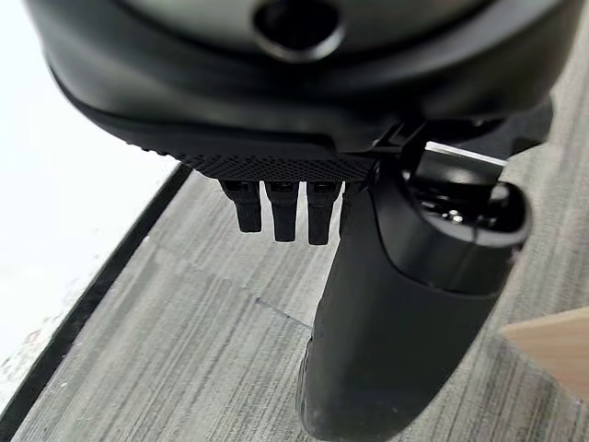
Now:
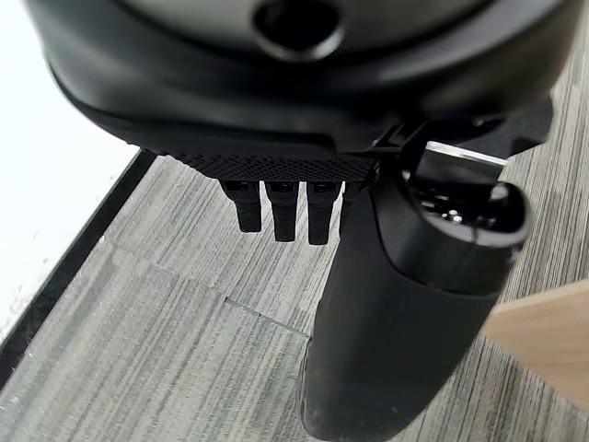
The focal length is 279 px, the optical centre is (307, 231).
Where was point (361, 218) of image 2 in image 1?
on the gripper
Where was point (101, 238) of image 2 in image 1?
[145, 238]
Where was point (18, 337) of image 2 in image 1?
[69, 327]
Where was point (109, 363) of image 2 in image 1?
[148, 354]
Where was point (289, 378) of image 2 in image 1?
hidden
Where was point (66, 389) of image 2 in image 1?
[109, 376]
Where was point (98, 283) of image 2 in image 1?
[141, 279]
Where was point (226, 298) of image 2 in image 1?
[257, 299]
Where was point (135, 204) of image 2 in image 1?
[176, 208]
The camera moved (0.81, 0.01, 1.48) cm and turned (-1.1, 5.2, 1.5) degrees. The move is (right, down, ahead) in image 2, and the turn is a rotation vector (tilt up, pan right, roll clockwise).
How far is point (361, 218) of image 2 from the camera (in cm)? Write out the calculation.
Same point in image 1: it moves with the camera, so can't triangulate
Depth by eye ≈ 7.3 cm
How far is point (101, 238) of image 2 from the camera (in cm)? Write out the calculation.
Same point in image 1: (145, 238)
Lens distortion: small
Without the rotation = (145, 238) rotated by (1.1, -5.2, -1.5) degrees = (109, 238)
Parallax in x = 109 − 101 = 8 px, too small to triangulate
Depth by eye ≈ 59.4 cm
